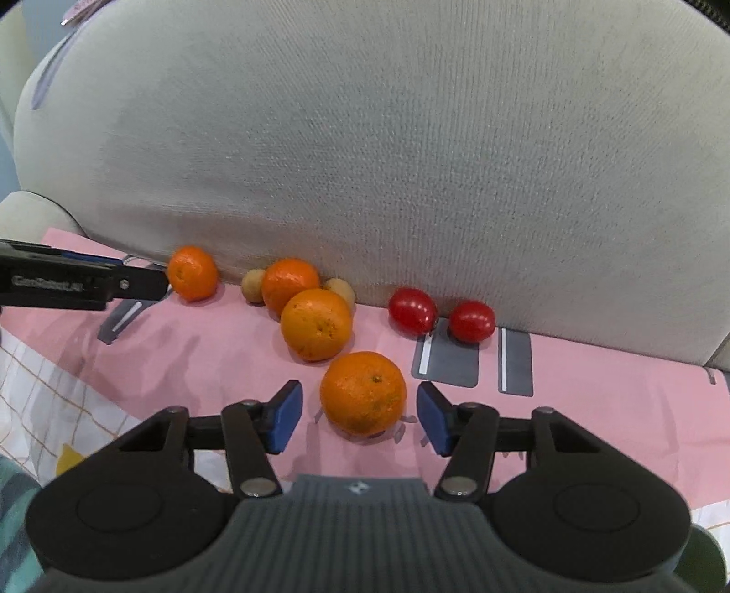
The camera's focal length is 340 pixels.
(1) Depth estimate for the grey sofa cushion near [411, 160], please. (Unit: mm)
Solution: 181 millimetres
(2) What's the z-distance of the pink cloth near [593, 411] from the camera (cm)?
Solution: 18.3 centimetres
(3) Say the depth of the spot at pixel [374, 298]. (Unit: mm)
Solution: 249 millimetres
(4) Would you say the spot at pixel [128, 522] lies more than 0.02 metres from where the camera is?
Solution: Yes
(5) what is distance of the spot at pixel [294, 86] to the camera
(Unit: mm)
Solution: 171 millimetres
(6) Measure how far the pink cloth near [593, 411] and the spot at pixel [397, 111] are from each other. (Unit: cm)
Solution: 22.4 centimetres
